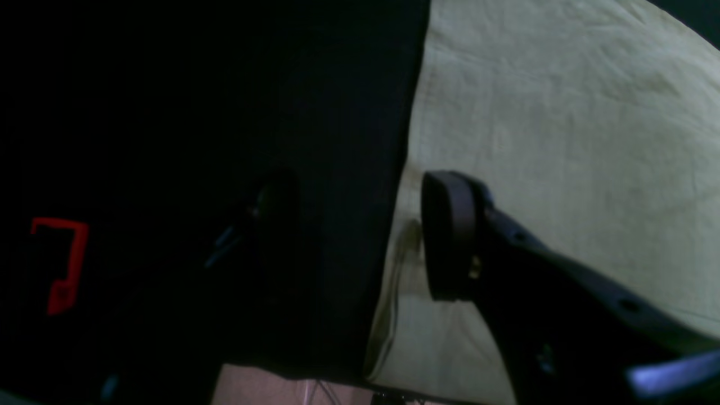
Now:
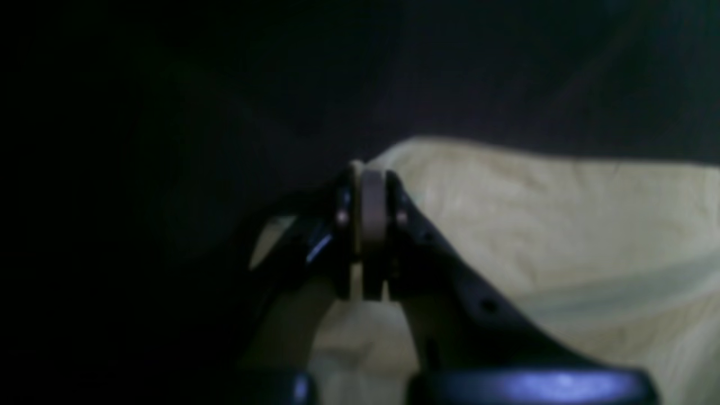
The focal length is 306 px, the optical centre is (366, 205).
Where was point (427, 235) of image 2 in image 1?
on the gripper
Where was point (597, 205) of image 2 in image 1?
[697, 71]
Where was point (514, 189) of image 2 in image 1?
[632, 39]
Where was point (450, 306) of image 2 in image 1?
on the gripper
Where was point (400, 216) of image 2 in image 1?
on the gripper
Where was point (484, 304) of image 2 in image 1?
on the gripper
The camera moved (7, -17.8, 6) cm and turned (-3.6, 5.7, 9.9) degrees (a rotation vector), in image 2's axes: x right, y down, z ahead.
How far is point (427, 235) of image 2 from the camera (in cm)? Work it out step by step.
Match in image 1: it moves with the camera, so can't triangulate
Depth by eye ≈ 8.4 cm
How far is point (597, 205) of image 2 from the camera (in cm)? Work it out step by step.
Match in image 1: (697, 71)
Lens distortion: too large to triangulate
Depth by eye ≈ 21.5 cm
